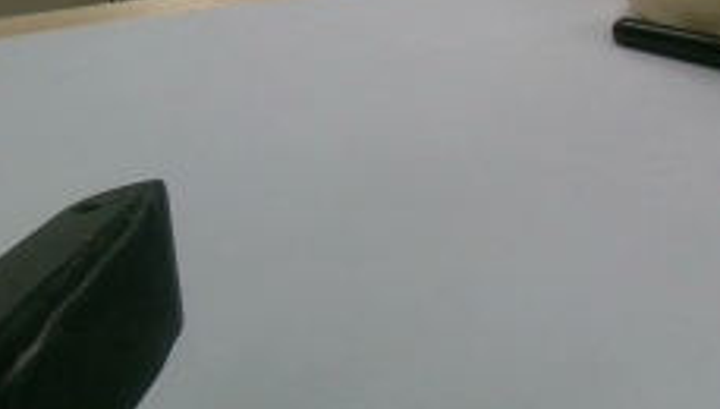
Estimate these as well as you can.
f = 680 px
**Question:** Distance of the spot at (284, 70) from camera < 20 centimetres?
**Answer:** no

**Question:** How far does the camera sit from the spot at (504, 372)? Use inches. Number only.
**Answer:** 8.2

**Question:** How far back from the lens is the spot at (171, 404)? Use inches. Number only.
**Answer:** 8.0

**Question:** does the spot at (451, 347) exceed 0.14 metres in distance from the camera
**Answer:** yes

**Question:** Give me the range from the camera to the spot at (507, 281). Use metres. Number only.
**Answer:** 0.239

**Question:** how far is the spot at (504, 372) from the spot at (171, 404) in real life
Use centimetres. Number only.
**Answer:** 9.8

